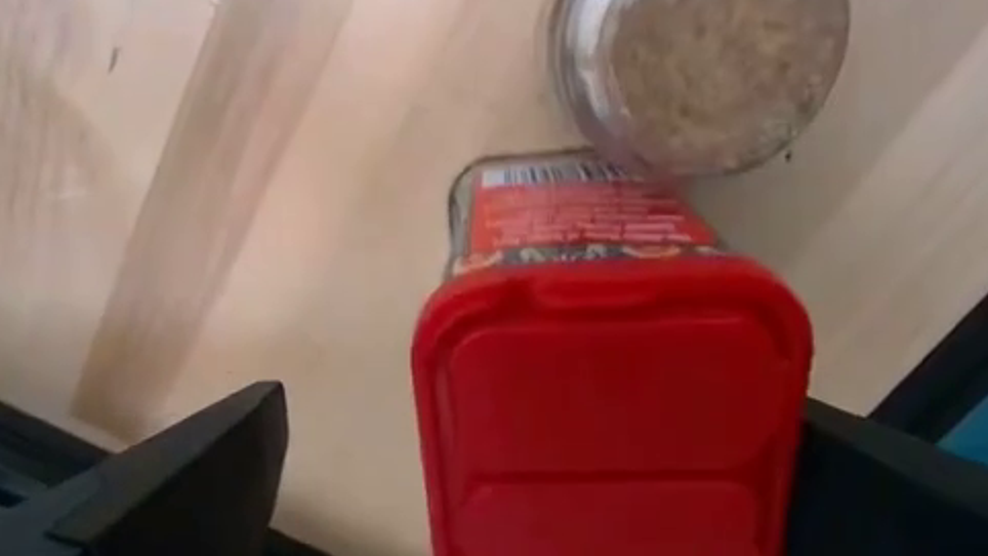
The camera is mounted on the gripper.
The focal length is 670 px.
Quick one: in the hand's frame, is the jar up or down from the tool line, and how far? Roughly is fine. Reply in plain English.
6 cm up in the wrist view.
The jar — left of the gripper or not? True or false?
false
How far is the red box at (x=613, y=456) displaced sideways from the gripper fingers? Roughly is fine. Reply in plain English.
Close to 1 cm right.
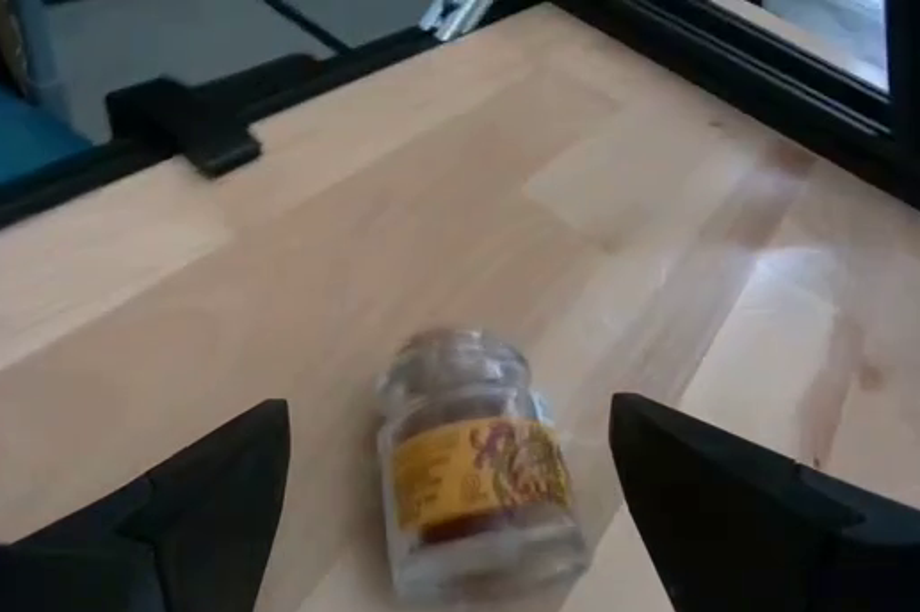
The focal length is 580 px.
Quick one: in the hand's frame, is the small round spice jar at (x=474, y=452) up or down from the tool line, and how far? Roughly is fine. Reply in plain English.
1 cm down in the wrist view.
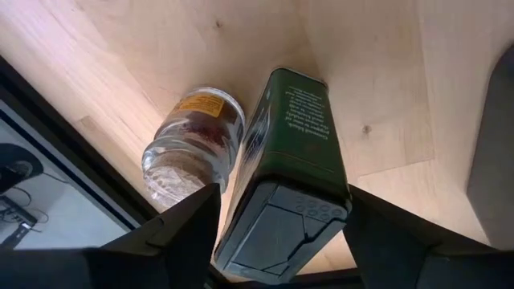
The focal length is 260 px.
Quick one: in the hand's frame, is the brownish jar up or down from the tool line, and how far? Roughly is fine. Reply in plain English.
2 cm up in the wrist view.
